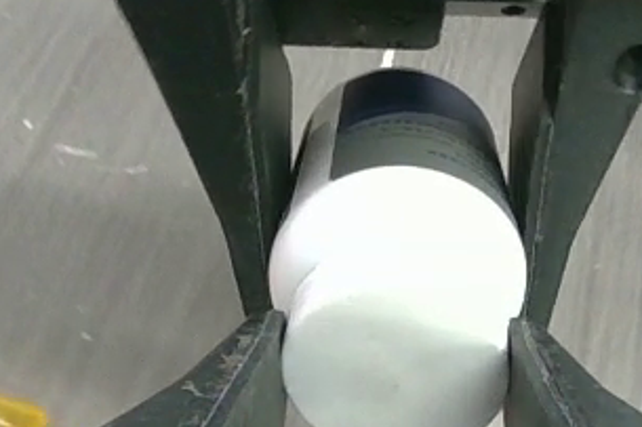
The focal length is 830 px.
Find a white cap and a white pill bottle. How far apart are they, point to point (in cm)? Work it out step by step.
White cap: pixel (396, 341), depth ≈ 13.7 cm
White pill bottle: pixel (396, 263), depth ≈ 13.4 cm
Difference across the image ≈ 1.3 cm
Depth difference = 13.7 − 13.4 = 0.3 cm
Straight-line distance = √(difference across the image² + depth difference²) = √(1.3² + 0.3²) = 1.3 cm
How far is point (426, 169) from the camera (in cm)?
15.2
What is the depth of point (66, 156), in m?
0.349
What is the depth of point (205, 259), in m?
0.340
